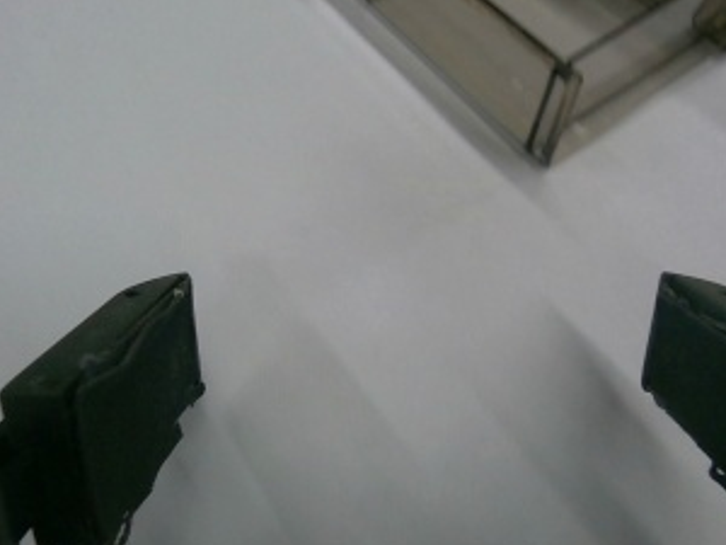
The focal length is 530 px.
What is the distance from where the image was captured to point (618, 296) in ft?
0.39

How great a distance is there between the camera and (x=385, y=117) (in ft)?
0.47

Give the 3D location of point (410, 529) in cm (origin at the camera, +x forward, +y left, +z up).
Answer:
(10.1, -0.9, -4.9)

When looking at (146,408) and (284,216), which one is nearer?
(146,408)

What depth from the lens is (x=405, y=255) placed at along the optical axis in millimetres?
125

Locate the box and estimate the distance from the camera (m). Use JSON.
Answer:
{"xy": [494, 52], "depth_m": 0.123}

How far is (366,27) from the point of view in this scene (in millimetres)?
159

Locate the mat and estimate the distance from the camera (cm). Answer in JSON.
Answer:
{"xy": [107, 124], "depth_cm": 14.6}

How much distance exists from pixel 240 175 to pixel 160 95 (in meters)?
0.04

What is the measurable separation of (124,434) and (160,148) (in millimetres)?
94

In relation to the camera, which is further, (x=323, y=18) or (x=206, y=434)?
(x=323, y=18)

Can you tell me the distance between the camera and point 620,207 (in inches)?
5.08

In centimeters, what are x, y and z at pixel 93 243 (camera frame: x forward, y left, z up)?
(13.0, 6.6, 0.7)

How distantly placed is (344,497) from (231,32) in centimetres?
13.5

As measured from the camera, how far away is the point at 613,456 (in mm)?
104

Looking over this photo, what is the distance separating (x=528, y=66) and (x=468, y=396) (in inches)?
2.90

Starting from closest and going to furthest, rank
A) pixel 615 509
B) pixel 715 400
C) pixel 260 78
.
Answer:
1. pixel 715 400
2. pixel 615 509
3. pixel 260 78

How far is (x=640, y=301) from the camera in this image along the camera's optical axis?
11.8cm

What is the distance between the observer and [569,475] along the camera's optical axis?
103 mm
